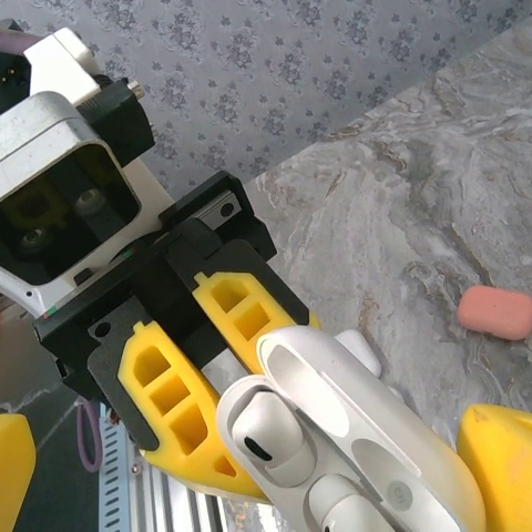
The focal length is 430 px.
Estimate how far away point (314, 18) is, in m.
0.631
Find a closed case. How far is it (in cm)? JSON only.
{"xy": [499, 313], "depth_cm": 37.5}
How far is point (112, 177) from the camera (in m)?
0.116
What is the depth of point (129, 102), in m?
0.117
